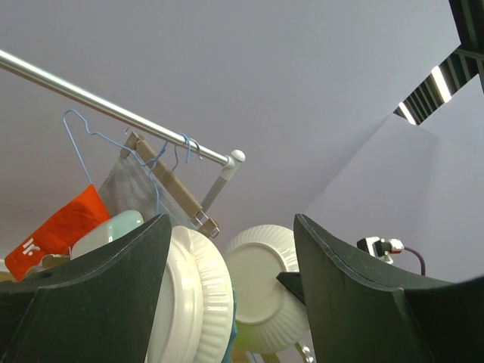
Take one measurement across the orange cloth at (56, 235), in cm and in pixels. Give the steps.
Real size ≈ 21.3 cm
Opposite edges: (11, 273), (100, 200)
Size in pixels = √((100 − 11)² + (273 − 200)²) = 115 px
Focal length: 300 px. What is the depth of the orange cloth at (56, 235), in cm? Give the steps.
Depth = focal length × real size ÷ size in pixels = 300 × 21.3 ÷ 115 = 55.6 cm
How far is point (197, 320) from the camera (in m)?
0.286
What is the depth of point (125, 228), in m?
0.342
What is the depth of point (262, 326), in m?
0.429
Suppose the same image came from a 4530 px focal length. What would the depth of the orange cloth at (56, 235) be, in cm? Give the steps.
Depth = focal length × real size ÷ size in pixels = 4530 × 21.3 ÷ 115 = 839.0 cm
